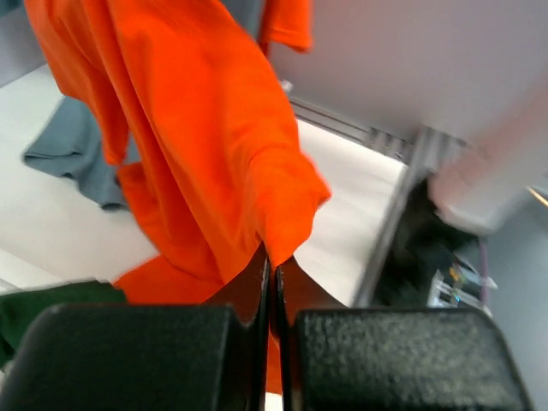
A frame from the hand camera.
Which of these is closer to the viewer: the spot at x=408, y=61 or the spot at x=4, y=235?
The spot at x=4, y=235

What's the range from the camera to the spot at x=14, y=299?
27.3 centimetres

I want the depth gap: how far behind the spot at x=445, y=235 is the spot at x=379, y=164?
22.8 centimetres

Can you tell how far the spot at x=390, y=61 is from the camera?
56.5 centimetres

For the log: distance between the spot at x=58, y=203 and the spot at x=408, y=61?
58.2 centimetres

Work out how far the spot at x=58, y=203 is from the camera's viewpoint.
46.4 centimetres

